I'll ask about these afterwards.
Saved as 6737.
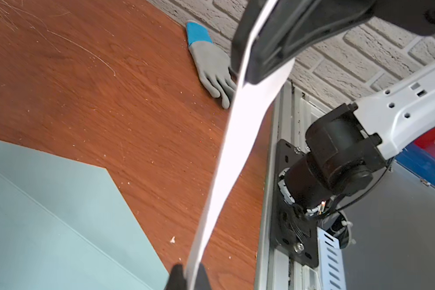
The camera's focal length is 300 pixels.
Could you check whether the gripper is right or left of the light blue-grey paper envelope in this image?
right
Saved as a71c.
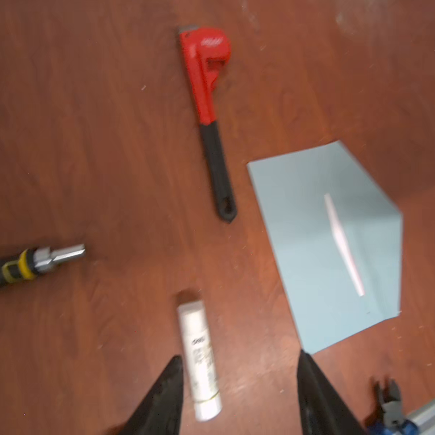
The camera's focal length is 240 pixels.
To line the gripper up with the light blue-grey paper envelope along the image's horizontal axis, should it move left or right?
right
